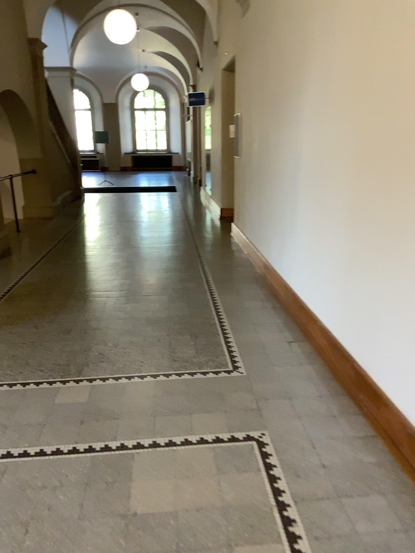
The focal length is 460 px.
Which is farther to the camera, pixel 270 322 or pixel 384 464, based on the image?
pixel 270 322

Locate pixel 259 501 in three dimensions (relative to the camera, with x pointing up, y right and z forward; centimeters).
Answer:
(-98, 22, 196)

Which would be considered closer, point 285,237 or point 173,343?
point 173,343

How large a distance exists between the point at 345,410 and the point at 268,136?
307cm

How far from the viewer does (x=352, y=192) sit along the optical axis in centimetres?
270

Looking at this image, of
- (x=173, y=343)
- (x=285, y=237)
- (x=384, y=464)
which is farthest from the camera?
(x=285, y=237)

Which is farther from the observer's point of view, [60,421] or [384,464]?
[60,421]

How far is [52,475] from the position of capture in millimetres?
2137

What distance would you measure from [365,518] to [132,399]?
1.43 meters

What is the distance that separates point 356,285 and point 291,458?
1047 mm

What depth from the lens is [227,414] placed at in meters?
2.60

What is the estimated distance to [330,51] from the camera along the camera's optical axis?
9.77 feet

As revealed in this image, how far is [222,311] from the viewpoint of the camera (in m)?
4.13

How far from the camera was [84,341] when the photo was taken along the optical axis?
3.55 metres

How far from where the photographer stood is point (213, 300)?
4406mm

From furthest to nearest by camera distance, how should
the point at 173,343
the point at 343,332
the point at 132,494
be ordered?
the point at 173,343 → the point at 343,332 → the point at 132,494

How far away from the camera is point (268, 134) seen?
4.77 m

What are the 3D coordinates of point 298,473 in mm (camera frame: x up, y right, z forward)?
(-944, 427, 2143)

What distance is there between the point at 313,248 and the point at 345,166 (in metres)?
0.79

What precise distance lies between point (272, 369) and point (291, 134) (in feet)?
6.60

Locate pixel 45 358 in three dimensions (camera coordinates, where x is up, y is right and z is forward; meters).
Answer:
(-0.63, -1.15, 3.28)

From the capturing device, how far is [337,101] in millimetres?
2906

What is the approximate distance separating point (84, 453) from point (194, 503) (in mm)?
647
